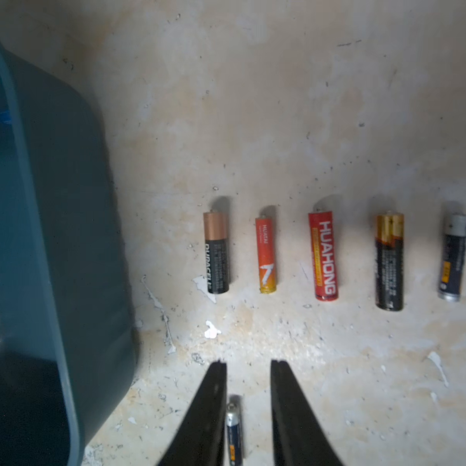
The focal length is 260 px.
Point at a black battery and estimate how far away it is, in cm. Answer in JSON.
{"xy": [455, 222], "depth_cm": 13.3}
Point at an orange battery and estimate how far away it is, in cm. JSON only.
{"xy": [264, 224], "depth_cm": 15.4}
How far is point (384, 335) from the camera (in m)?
0.15
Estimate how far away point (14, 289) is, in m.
0.22
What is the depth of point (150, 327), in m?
0.19
